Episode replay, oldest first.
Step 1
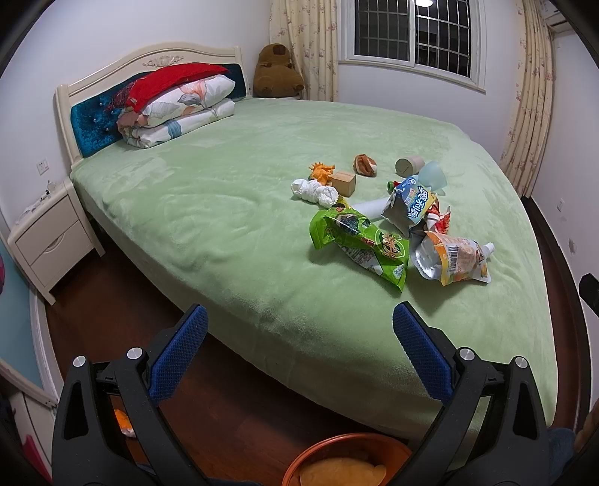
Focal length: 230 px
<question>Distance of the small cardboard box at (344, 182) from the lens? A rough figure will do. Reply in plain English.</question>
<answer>Judging by eye, the small cardboard box at (344, 182) is 403 millimetres from the camera.</answer>
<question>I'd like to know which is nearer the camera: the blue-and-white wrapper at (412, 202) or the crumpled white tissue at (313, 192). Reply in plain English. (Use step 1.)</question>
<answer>Depth-wise, of the blue-and-white wrapper at (412, 202) and the crumpled white tissue at (313, 192), the nearer is the blue-and-white wrapper.</answer>
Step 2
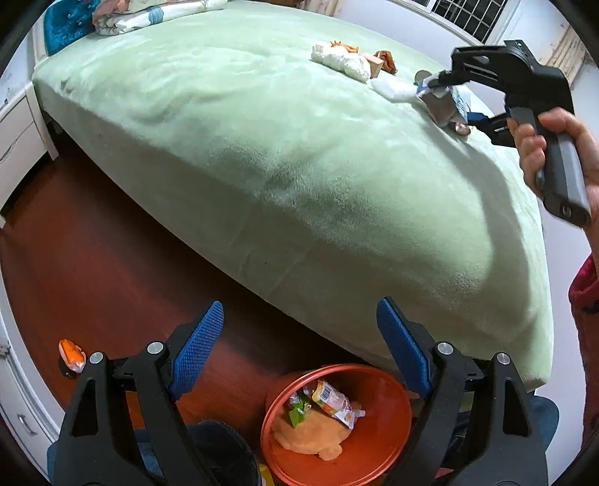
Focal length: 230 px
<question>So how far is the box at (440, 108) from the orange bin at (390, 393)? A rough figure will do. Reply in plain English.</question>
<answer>Measured in 3D, the distance from the box at (440, 108) to the orange bin at (390, 393) is 443 millimetres.</answer>
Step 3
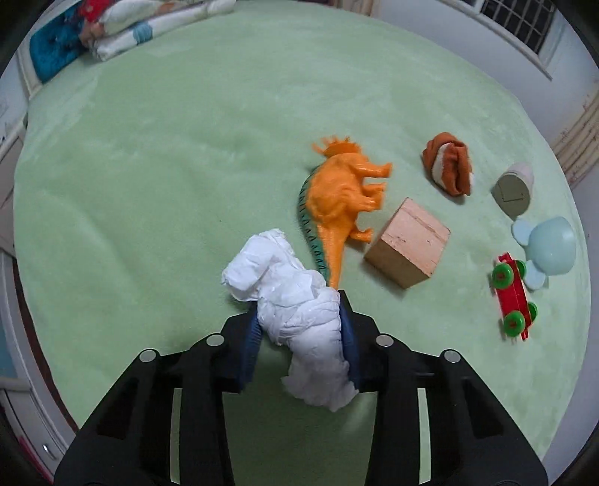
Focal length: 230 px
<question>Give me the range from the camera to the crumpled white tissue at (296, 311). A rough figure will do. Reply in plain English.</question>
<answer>Looking through the camera, the crumpled white tissue at (296, 311) is about 94 millimetres away.</answer>
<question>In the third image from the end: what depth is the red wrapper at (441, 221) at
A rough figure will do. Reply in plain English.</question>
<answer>The distance from the camera to the red wrapper at (441, 221) comes out to 289 millimetres.</answer>
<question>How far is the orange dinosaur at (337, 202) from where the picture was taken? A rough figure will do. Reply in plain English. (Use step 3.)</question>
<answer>Judging by eye, the orange dinosaur at (337, 202) is 125 millimetres from the camera.</answer>
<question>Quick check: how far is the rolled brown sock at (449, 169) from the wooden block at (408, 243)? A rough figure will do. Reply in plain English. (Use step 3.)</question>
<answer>The real-world distance between the rolled brown sock at (449, 169) and the wooden block at (408, 243) is approximately 102 millimetres.</answer>
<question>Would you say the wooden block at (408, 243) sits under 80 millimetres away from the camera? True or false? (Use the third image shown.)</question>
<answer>false</answer>
